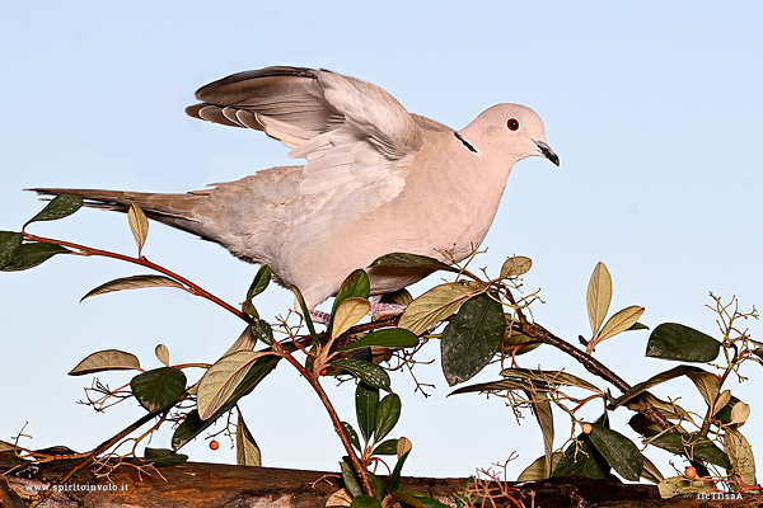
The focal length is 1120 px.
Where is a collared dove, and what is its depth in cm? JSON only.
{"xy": [342, 178], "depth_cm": 72.9}
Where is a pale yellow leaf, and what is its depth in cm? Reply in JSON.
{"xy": [134, 285], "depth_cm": 59.6}
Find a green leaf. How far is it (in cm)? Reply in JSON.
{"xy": [237, 394], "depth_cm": 58.4}
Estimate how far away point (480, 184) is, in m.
0.732
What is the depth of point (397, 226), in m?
0.716
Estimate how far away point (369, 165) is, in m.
0.722
